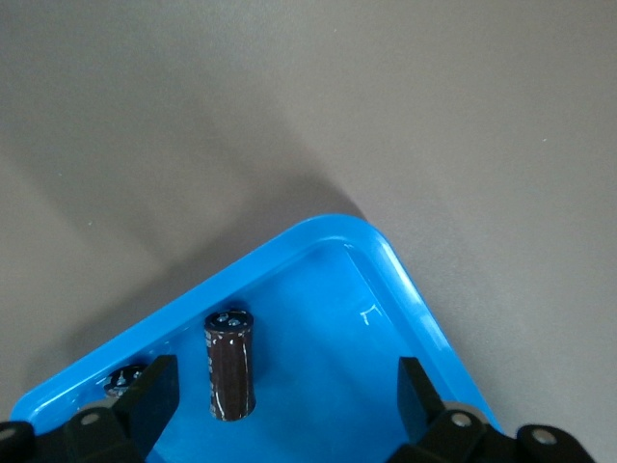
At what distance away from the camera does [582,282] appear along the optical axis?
9.30 inches

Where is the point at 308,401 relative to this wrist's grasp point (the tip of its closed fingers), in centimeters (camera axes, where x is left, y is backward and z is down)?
(-0.8, -9.1, 5.1)

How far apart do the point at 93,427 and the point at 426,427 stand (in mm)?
95

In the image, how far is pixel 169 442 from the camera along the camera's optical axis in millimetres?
261

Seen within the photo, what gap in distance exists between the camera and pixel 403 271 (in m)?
0.200

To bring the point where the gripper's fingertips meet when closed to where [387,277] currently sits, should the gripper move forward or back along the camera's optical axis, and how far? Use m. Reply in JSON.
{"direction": "forward", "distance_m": 0.037}

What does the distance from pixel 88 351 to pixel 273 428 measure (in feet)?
0.446

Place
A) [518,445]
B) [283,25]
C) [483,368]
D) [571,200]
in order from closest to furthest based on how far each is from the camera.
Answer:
[518,445] < [283,25] < [571,200] < [483,368]

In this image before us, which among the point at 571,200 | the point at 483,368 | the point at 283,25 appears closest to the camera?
the point at 283,25

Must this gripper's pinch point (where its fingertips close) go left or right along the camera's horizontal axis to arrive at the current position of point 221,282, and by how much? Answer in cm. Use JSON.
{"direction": "left", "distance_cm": 3.9}

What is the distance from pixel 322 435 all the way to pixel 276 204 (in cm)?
16.7

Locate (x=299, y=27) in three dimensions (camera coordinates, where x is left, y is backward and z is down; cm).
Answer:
(0.7, -20.0, -11.2)

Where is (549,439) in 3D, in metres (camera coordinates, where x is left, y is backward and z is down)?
(-0.060, -0.093, 0.051)

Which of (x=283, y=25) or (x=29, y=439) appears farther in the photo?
(x=283, y=25)

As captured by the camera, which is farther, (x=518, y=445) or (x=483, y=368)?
(x=483, y=368)

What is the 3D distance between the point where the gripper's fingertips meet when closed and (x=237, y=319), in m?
0.067

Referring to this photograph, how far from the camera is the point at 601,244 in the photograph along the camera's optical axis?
0.755 feet

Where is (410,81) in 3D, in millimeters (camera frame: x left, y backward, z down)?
(-55, -206, -86)

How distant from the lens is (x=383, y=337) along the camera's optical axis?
243 mm

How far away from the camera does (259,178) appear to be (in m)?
0.220

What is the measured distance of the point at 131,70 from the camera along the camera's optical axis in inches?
8.05

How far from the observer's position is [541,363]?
25.1 centimetres

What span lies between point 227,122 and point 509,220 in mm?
178

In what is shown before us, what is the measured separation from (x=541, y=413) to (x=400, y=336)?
0.122 meters

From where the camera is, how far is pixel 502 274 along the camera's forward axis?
0.235 m

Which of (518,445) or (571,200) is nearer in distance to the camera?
(518,445)

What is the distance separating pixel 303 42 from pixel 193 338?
7.51 inches
